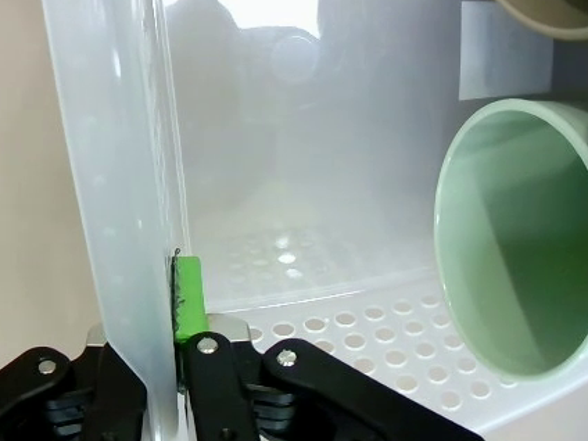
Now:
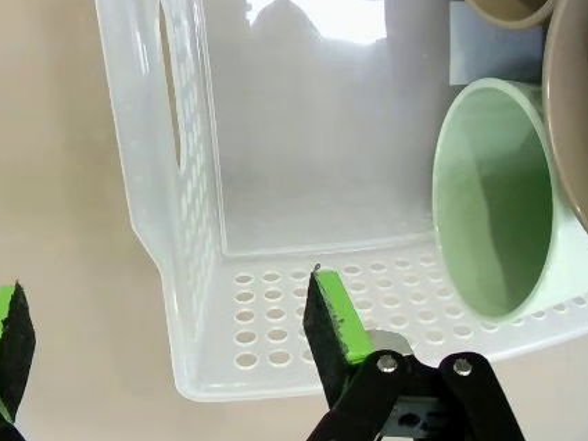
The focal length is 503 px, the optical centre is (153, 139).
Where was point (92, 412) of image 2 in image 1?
out of view
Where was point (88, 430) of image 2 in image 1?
out of view
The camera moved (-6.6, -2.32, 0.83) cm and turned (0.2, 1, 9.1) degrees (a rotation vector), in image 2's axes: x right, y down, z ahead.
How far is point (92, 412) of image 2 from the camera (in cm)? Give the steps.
Same point in image 1: out of view, so can't triangulate
Estimated depth ≈ 27.1 cm
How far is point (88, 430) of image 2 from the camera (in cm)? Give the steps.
Same point in image 1: out of view, so can't triangulate
Estimated depth ≈ 27.8 cm
